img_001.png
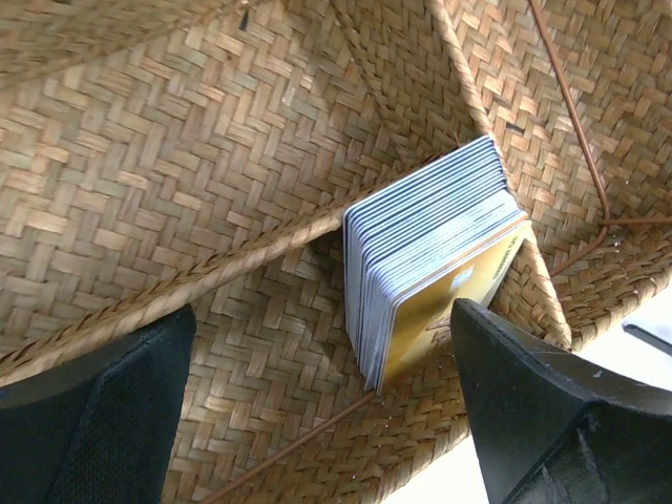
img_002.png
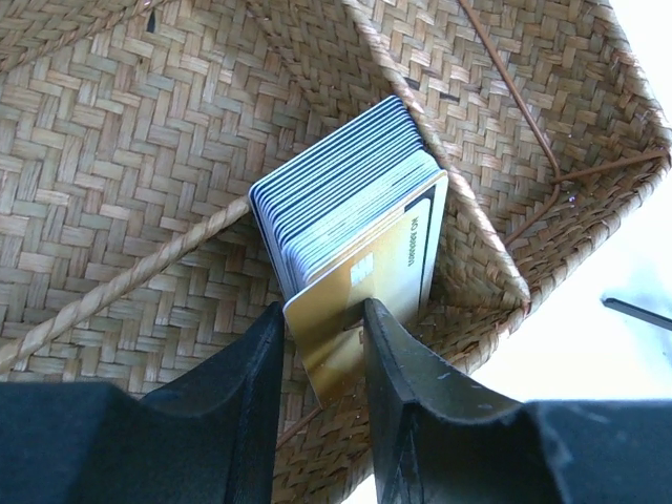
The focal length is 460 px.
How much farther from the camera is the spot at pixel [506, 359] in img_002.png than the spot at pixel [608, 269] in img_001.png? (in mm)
41 millimeters.
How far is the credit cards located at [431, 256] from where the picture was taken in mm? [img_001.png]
Around 125 millimeters.
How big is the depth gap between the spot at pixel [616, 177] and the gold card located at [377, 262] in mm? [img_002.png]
Around 53 millimeters.
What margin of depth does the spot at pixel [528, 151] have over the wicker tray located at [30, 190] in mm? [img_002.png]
Around 69 millimeters.
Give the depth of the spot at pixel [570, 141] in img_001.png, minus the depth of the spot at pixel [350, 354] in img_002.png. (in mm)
59 millimeters.
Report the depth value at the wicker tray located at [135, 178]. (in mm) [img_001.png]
Around 150 millimeters.
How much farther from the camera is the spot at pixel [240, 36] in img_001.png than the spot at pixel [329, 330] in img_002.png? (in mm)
29 millimeters.
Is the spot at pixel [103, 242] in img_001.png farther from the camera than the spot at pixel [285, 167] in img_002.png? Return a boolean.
True
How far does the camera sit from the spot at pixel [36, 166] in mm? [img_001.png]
Around 140 millimeters.
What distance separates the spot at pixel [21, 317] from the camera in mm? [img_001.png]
Around 139 millimeters.
